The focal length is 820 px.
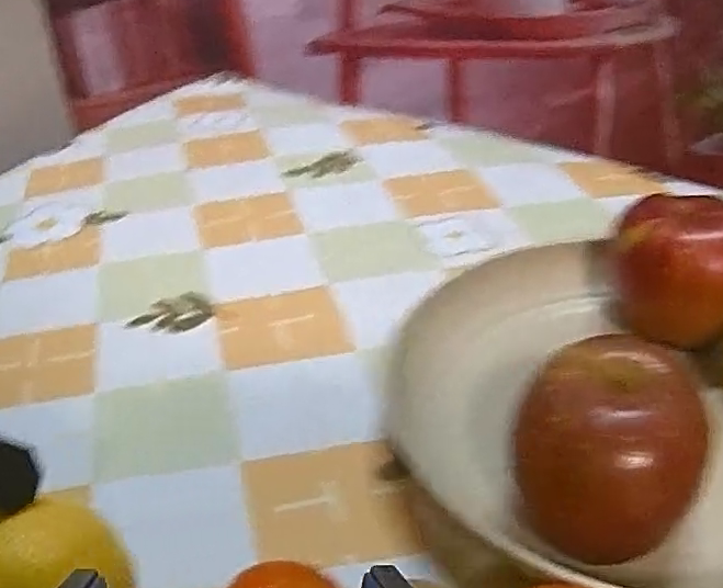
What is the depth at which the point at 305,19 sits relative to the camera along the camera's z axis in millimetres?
867

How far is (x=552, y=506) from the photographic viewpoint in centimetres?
21.8

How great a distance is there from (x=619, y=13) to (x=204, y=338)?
2.543ft

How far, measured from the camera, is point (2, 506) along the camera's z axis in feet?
0.627

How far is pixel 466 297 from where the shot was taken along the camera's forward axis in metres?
0.331

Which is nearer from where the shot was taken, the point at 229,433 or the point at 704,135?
the point at 229,433

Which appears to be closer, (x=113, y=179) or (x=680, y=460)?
(x=680, y=460)

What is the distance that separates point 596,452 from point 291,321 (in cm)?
18.0

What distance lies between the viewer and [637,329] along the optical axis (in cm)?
32.2

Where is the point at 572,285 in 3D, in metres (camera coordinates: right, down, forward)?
(0.091, -0.005, 0.346)

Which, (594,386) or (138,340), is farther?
(138,340)

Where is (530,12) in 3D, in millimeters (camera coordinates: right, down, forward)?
(203, -328, 904)

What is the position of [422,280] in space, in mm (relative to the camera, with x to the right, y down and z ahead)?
(29, -7, 385)

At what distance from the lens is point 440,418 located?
0.287 metres

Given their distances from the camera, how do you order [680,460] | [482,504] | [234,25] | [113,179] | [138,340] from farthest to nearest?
[234,25] → [113,179] → [138,340] → [482,504] → [680,460]

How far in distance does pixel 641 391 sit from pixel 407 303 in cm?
16.4

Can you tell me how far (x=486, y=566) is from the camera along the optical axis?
9.56 inches

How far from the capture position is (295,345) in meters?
0.345

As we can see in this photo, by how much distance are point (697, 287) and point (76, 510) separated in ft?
0.747

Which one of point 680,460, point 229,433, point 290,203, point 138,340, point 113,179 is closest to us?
point 680,460

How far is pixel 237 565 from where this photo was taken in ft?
0.810

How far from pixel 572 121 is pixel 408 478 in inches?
31.48

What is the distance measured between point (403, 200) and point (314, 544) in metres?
0.248
